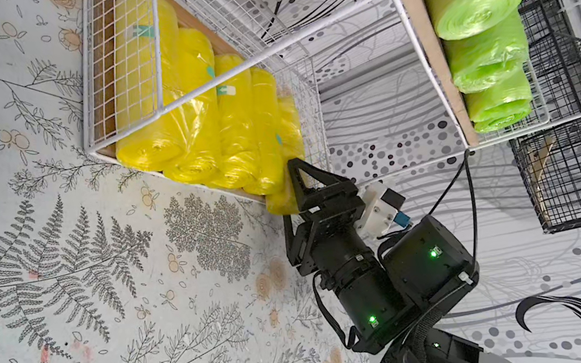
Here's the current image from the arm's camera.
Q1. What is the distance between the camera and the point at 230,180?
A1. It's 39.0 centimeters away.

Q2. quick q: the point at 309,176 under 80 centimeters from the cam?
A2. Yes.

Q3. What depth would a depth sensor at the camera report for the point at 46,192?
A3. Approximately 25.4 centimeters.

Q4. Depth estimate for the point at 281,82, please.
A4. 65.9 centimeters from the camera.

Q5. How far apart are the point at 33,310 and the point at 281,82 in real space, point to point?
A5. Straight line: 51.1 centimeters.

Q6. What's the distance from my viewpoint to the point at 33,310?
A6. Close to 22.6 centimeters.

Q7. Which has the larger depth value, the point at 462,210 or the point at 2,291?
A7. The point at 462,210 is the farther one.

